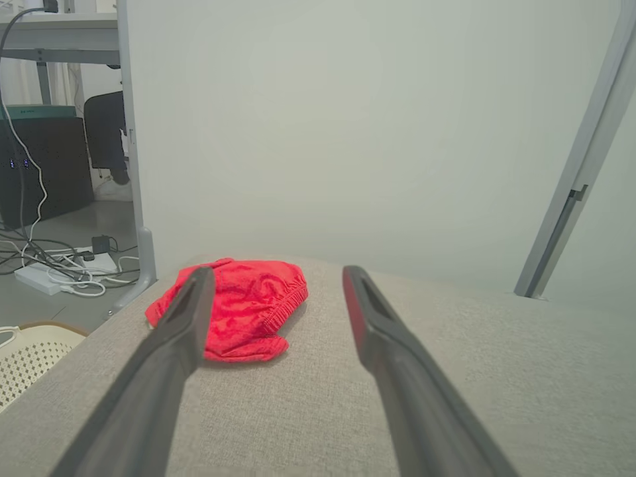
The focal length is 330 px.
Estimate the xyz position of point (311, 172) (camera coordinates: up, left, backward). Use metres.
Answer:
(0.154, 0.016, -0.775)

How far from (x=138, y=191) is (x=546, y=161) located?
0.962 m

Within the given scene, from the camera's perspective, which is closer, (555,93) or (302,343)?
(302,343)

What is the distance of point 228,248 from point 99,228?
101.1cm

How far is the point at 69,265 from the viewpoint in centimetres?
112.4

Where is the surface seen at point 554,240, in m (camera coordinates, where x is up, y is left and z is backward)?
(-0.004, -0.520, -0.769)

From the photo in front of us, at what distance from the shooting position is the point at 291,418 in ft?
0.843

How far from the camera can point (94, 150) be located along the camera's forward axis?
5.645 ft

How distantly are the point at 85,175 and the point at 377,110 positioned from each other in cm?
175.8

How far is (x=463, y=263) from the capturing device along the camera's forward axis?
31.71 inches

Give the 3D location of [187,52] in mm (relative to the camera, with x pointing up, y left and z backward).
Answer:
(422, 292, -705)

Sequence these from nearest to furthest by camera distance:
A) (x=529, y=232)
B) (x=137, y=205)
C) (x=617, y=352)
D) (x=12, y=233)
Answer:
(x=617, y=352) < (x=529, y=232) < (x=137, y=205) < (x=12, y=233)

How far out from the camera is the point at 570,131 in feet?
2.208

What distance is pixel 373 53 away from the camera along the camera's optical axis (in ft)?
2.183

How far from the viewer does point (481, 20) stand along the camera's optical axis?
0.621m

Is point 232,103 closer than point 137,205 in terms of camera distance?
Yes

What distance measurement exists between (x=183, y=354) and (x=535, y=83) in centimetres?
79.5

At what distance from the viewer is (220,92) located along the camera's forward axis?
0.733 meters

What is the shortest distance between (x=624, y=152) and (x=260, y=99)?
0.748 meters

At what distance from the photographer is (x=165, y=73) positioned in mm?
729

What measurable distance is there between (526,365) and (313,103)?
1.972ft

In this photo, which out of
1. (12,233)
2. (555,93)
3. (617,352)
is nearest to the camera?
(617,352)

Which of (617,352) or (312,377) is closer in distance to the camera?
(312,377)
